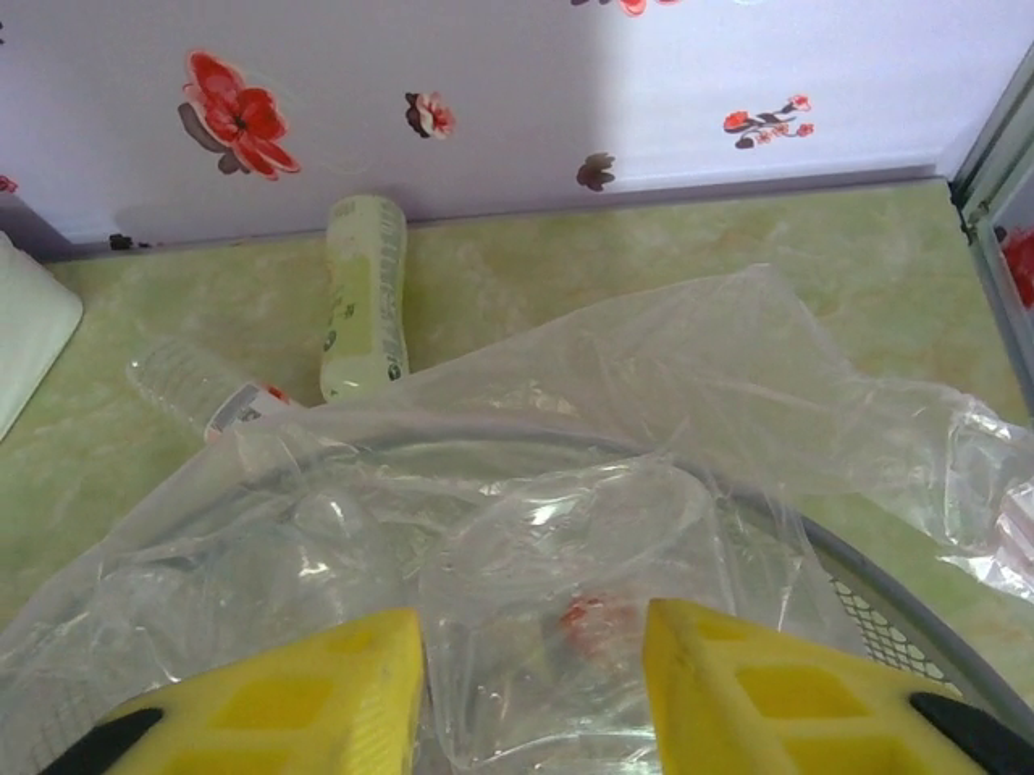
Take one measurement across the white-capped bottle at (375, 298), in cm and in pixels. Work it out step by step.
Real size ≈ 5.2 cm
Opposite edges: (332, 298), (401, 298)
Apparent size = 401 - 332 = 69 px
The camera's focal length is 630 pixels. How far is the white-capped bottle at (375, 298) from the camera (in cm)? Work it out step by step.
Depth = focal length * real size / apparent size = 630 * 5.2 / 69 = 47.5 cm
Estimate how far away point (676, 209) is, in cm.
53.4
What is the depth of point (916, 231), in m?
0.486
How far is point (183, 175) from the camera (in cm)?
55.6
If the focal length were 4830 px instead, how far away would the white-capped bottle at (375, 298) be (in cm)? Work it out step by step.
Depth = focal length * real size / apparent size = 4830 * 5.2 / 69 = 364.0 cm
